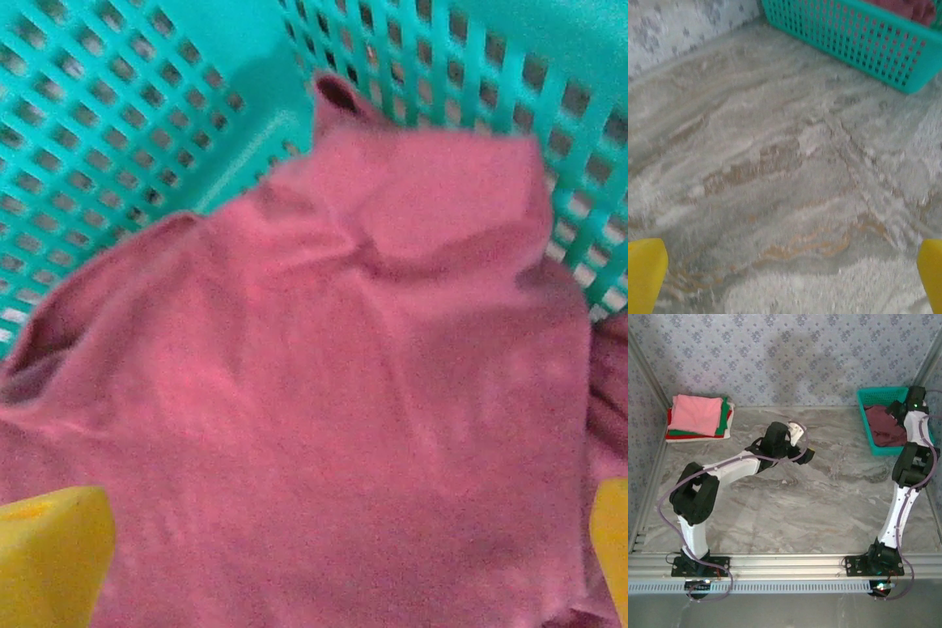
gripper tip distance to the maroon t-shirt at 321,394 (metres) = 0.064
